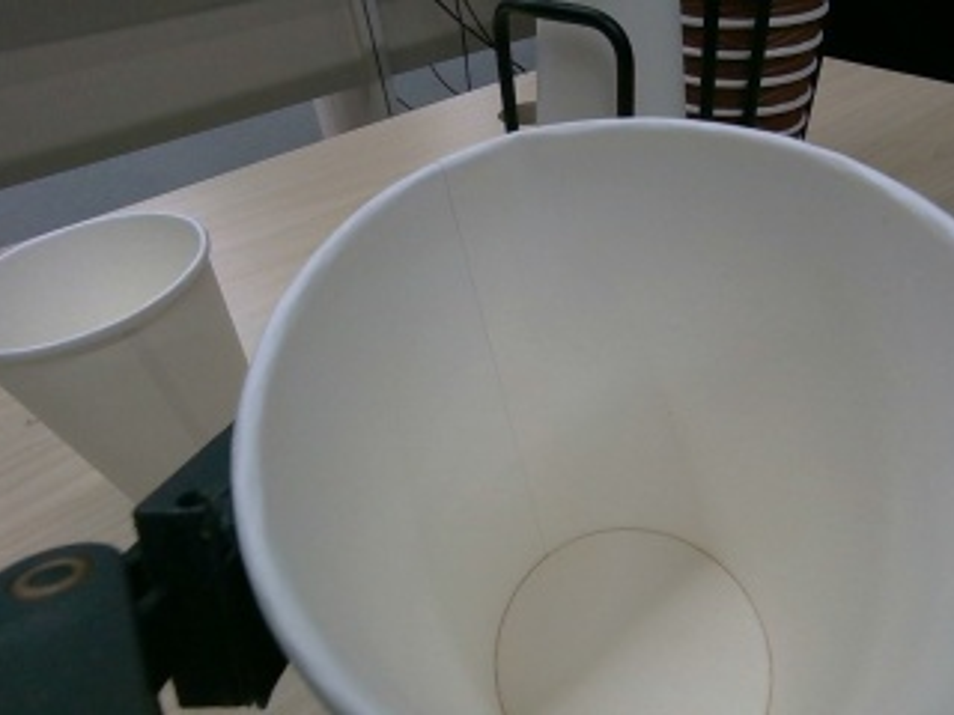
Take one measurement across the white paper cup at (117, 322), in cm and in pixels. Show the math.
True span ~ 7.3 cm
Edge pixels: (41, 417), (198, 223)
Span in the image = sqrt((198 - 41)**2 + (417 - 223)**2) = 250 px
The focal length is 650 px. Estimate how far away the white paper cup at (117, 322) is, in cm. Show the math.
Distance from the camera = focal length * true span / span in the image = 650 * 7.3 / 250 = 19.0 cm
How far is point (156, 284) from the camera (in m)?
0.222
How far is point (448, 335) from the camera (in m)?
0.102
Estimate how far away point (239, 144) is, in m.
2.012
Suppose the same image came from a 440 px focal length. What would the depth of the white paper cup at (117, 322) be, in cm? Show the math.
Distance from the camera = focal length * true span / span in the image = 440 * 7.3 / 250 = 12.8 cm
